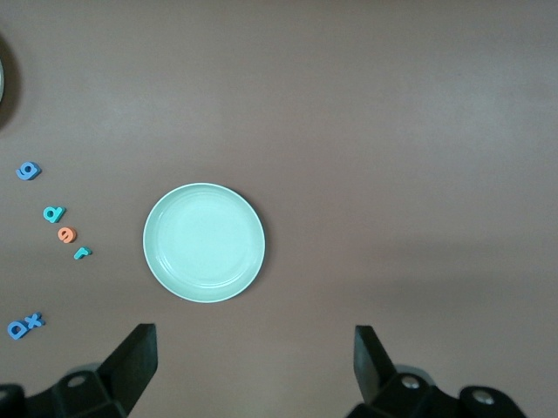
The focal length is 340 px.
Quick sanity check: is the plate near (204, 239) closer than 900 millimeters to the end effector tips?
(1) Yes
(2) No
(1) Yes

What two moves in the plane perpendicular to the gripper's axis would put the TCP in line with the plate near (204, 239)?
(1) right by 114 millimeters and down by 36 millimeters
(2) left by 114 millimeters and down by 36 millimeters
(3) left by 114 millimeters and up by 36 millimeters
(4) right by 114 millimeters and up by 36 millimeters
(2) left by 114 millimeters and down by 36 millimeters

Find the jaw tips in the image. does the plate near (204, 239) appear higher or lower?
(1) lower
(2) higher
(2) higher

